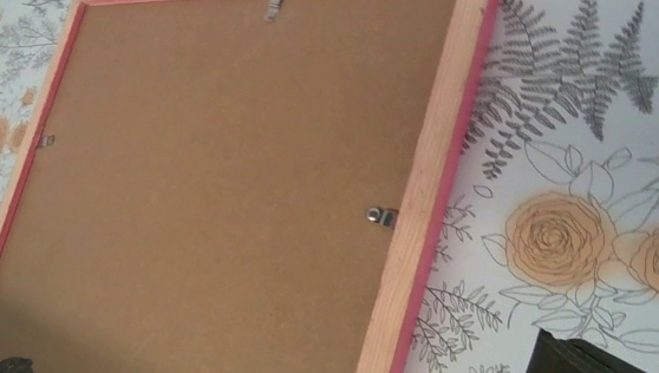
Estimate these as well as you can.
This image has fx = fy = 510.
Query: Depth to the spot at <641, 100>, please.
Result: 0.219 m
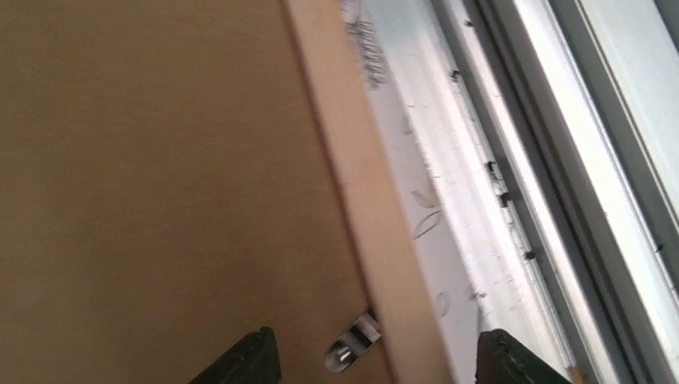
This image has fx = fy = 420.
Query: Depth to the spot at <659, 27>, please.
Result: 0.120 m
